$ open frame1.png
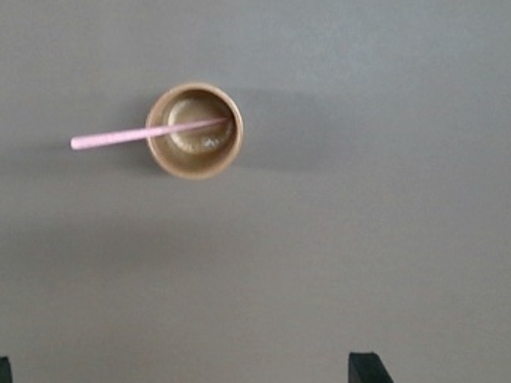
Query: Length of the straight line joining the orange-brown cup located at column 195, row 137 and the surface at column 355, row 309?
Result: approximately 25.6cm
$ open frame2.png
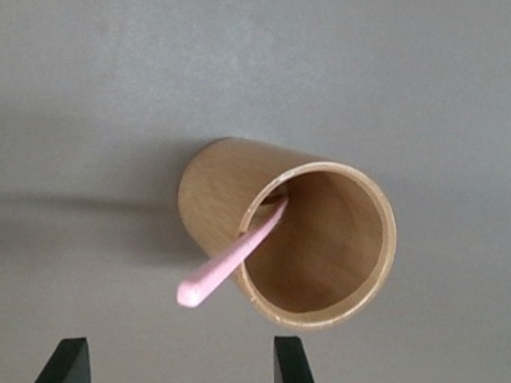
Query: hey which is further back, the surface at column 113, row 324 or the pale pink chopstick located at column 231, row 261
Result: the surface at column 113, row 324
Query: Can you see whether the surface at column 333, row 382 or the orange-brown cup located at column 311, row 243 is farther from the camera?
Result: the surface at column 333, row 382
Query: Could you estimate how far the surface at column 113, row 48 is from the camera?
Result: approximately 33.8cm
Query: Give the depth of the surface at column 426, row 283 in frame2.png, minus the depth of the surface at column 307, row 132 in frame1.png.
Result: -15.2cm
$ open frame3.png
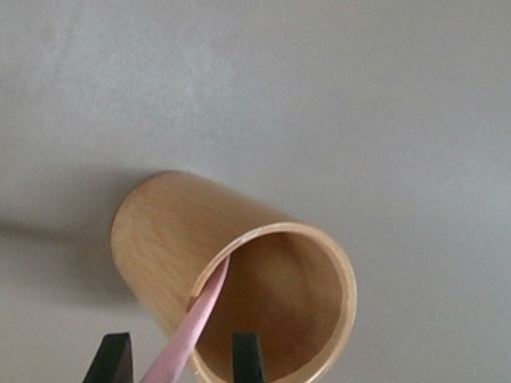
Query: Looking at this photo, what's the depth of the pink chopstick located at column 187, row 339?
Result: approximately 18.8cm
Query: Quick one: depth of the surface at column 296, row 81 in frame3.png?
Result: approximately 36.0cm
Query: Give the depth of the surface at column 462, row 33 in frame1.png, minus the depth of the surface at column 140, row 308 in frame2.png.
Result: 20.7cm
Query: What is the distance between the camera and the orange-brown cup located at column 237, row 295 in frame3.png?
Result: approximately 32.8cm
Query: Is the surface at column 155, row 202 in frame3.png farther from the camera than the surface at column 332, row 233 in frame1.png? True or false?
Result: false
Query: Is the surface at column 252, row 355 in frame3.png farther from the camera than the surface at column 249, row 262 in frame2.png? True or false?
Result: false
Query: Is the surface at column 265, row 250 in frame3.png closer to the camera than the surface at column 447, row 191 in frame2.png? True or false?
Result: true
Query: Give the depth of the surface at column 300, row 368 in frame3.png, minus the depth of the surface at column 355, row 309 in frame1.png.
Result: -37.0cm
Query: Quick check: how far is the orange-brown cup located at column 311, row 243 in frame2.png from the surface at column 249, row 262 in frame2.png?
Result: approximately 3.9cm
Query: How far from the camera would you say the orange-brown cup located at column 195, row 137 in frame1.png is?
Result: approximately 58.3cm
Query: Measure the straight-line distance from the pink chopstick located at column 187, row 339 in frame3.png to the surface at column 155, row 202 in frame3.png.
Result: approximately 12.3cm
